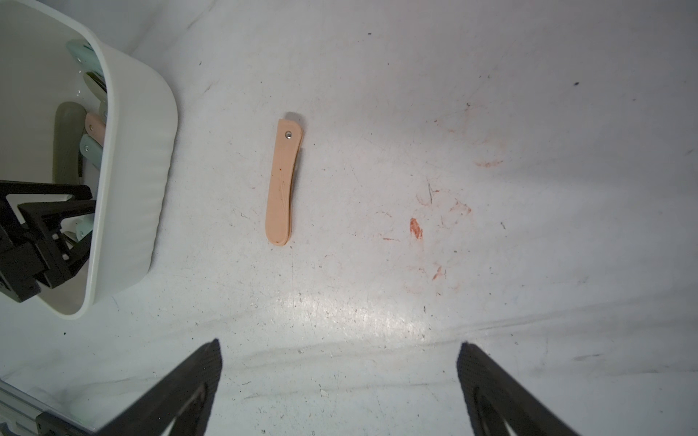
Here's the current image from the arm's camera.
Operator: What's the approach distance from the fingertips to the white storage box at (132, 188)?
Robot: 0.135 m
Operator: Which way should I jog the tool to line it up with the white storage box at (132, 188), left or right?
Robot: left
